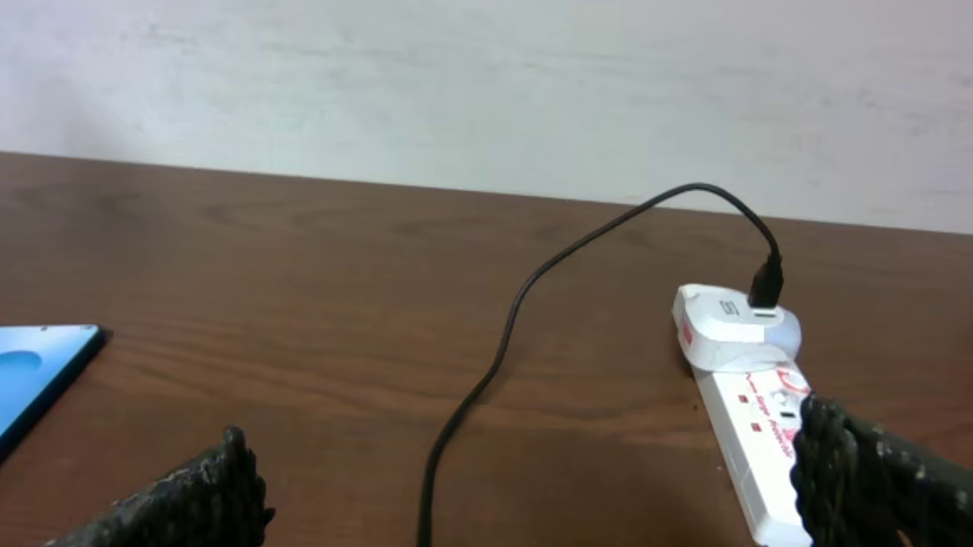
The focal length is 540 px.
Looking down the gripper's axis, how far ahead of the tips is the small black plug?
23.1 centimeters.
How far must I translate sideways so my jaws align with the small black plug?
Right by 15.8 centimeters.
